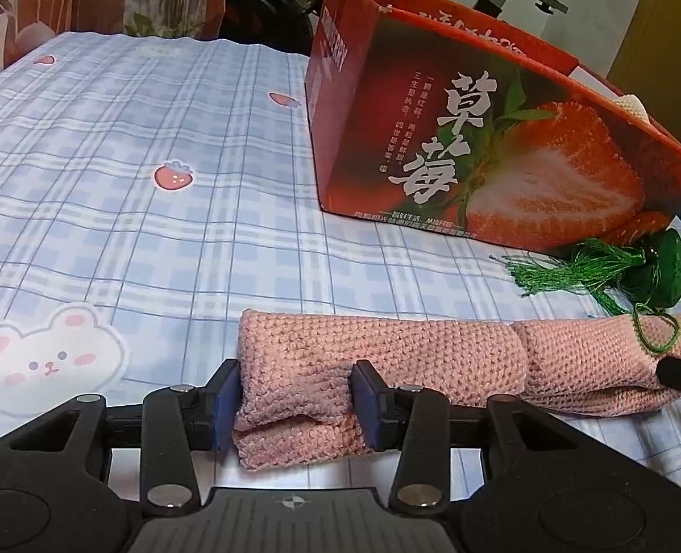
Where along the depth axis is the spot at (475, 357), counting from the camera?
0.163 m
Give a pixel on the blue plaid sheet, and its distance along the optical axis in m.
(104, 203), 0.212 m
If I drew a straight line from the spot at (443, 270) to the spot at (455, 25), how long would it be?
0.283 m
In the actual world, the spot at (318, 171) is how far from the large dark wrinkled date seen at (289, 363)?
Large dark wrinkled date not visible
